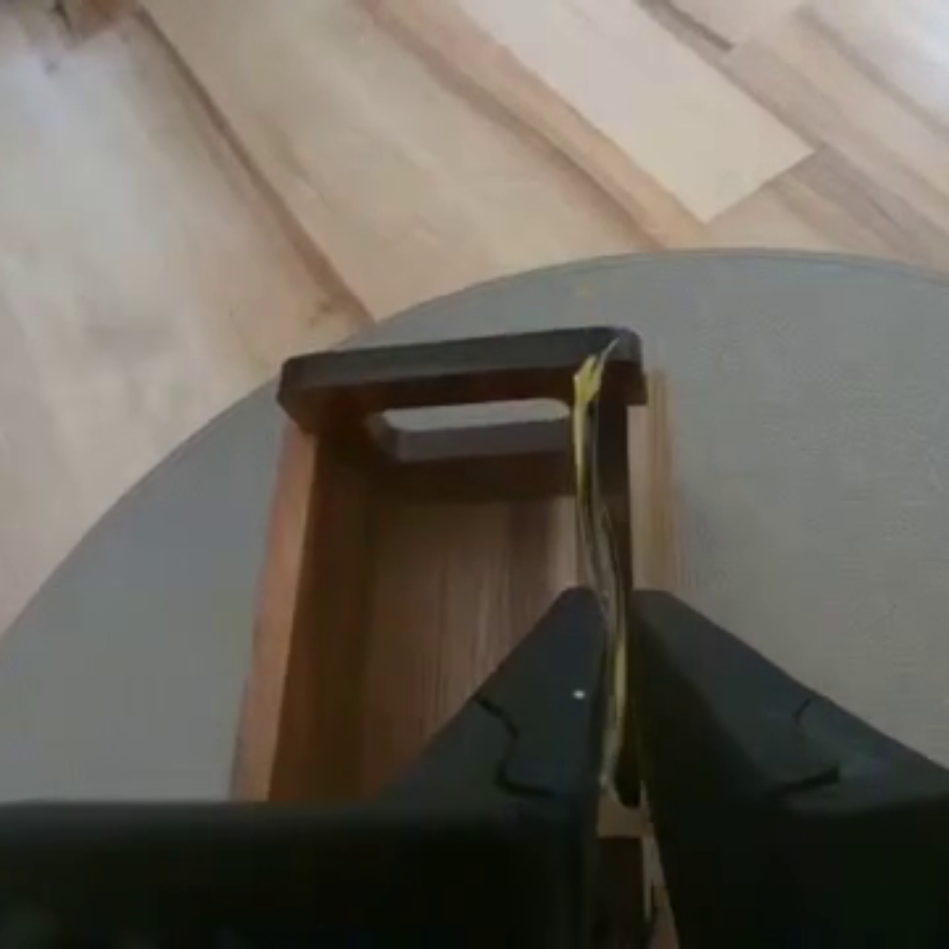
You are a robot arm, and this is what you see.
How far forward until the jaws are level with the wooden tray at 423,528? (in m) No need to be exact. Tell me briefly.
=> 0.09 meters ahead.
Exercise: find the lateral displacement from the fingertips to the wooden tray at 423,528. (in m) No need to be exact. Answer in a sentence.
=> That's 0.04 meters left.
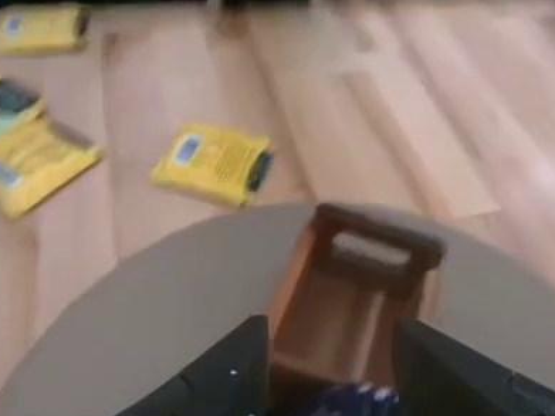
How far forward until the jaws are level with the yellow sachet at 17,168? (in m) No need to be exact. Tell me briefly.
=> 0.21 meters ahead.
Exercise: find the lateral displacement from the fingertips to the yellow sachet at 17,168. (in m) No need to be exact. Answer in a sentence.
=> That's 0.20 meters left.
